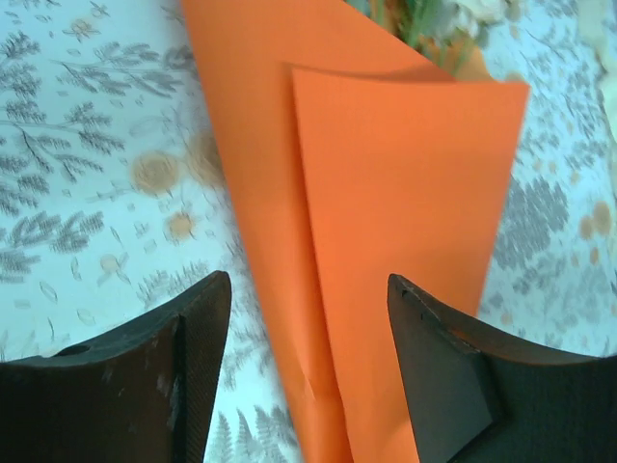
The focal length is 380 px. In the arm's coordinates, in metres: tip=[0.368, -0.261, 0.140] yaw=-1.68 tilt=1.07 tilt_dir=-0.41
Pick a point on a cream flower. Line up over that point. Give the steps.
Cream flower: at (155, 171)
Spot straight below the gripper: (221, 279)
Offset right in the picture ≈ -0.047 m
Offset up in the picture ≈ 0.070 m
Picture right, in the arm's axes = (cos(yaw), sin(yaw)) = (cos(-1.68), sin(-1.68)) = (-0.109, -0.994)
Picture up, in the arm's axes = (-sin(yaw), cos(yaw)) = (0.994, -0.109)
Move = offset right * picture right + offset up * picture up = -0.047 * (-0.109, -0.994) + 0.070 * (0.994, -0.109) = (0.075, 0.039) m
New position = tip + move = (0.368, -0.261) + (0.075, 0.039) = (0.443, -0.222) m
Length of the move = sqrt(0.075^2 + 0.039^2) = 0.085 m
Lined up before moving (within 0.02 m)? 0.085 >= 0.02, so no
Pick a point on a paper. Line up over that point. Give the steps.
Paper: at (249, 43)
Spot straight below the gripper: (221, 279)
Offset right in the picture ≈ -0.002 m
Offset up in the picture ≈ 0.144 m
Picture right, in the arm's axes = (cos(yaw), sin(yaw)) = (cos(-1.68), sin(-1.68)) = (-0.109, -0.994)
Picture up, in the arm's axes = (-sin(yaw), cos(yaw)) = (0.994, -0.109)
Move = offset right * picture right + offset up * picture up = -0.002 * (-0.109, -0.994) + 0.144 * (0.994, -0.109) = (0.143, -0.014) m
New position = tip + move = (0.368, -0.261) + (0.143, -0.014) = (0.511, -0.275) m
Length of the move = sqrt(0.143^2 + (-0.014)^2) = 0.144 m
Lined up before moving (within 0.02 m)? 0.144 >= 0.02, so no
